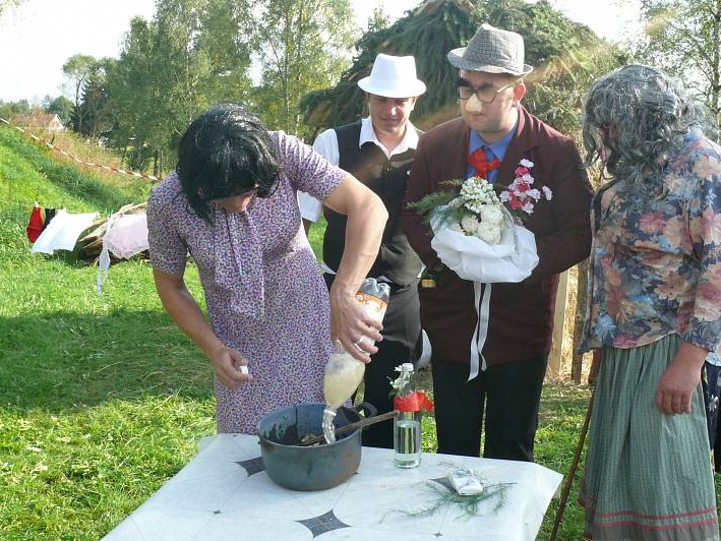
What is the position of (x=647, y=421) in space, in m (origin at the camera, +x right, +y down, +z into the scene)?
(0.88, 0.46, 2.20)

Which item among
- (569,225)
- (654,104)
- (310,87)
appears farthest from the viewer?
(310,87)

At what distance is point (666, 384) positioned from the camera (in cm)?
213

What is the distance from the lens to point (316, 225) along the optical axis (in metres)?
13.7

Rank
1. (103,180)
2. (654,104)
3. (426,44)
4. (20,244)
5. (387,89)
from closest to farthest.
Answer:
(654,104) → (387,89) → (426,44) → (20,244) → (103,180)

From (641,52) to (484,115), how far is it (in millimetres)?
9169

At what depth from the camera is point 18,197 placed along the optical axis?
10.6 meters

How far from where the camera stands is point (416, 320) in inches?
133

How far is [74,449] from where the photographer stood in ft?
13.9

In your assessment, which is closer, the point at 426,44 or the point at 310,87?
the point at 426,44

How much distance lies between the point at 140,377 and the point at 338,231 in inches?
113

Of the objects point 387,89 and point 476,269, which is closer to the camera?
point 476,269

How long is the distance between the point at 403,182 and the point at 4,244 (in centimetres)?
705

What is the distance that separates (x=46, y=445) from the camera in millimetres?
4280

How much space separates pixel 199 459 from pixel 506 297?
4.09 ft

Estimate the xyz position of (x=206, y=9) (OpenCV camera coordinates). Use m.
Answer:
(-5.92, -10.06, 28.04)

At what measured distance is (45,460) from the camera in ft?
13.4

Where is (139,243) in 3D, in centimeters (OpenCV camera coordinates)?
(-266, -33, 879)

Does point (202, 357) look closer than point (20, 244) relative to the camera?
Yes

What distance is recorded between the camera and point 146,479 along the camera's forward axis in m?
3.92

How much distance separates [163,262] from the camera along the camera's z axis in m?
2.21

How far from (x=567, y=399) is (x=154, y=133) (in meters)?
26.9

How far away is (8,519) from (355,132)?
8.08 ft
